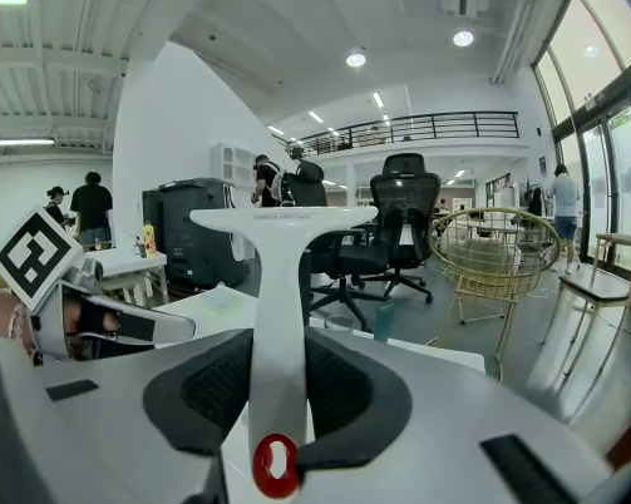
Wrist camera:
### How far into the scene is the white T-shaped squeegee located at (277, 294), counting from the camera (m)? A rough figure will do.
0.10

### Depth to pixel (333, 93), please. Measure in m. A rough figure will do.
4.58

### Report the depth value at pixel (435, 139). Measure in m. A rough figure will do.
4.15

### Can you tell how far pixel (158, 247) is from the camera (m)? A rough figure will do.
1.43

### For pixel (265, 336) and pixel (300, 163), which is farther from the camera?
pixel (300, 163)

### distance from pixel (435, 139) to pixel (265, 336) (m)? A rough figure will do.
5.92

